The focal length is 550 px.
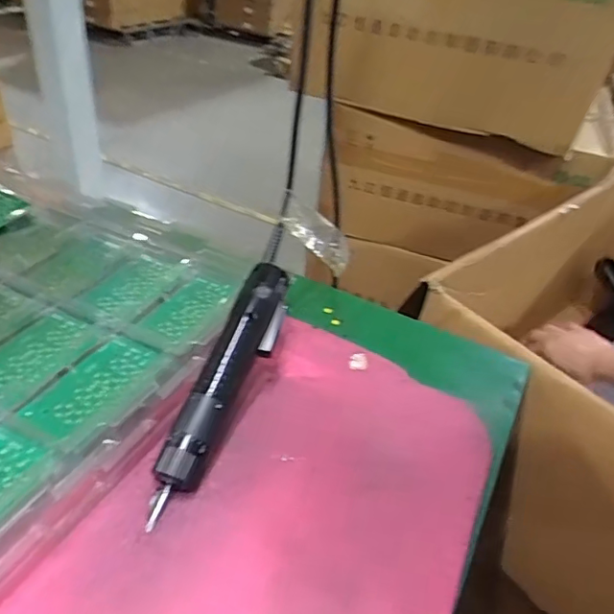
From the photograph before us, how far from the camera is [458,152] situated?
98.2 centimetres

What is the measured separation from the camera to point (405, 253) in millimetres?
1164

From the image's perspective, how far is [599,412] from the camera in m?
0.515

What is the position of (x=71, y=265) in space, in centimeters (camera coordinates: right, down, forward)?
(-23.5, -4.2, 54.5)

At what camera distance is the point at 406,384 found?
0.490 m

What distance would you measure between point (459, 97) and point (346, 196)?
0.927ft

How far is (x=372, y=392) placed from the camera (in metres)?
0.483

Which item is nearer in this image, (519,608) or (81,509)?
(81,509)

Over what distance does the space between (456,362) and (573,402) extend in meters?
0.117

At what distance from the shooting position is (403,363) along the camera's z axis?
537mm

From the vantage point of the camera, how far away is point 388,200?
3.636 ft

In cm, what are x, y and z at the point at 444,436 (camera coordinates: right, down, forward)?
(11.5, 10.9, 45.5)

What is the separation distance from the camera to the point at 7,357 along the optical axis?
440mm

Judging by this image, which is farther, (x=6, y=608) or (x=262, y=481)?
(x=262, y=481)

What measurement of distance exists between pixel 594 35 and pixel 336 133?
0.454 meters

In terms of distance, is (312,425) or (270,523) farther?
(312,425)

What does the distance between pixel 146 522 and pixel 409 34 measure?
0.819m

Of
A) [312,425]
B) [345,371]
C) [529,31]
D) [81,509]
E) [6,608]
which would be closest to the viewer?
[6,608]

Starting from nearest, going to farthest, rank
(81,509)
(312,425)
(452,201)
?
(81,509), (312,425), (452,201)

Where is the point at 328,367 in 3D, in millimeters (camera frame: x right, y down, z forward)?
(20, 56, 500)

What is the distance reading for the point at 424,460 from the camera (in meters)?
0.436

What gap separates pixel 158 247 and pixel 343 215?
2.098ft

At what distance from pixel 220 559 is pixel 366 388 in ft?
0.649
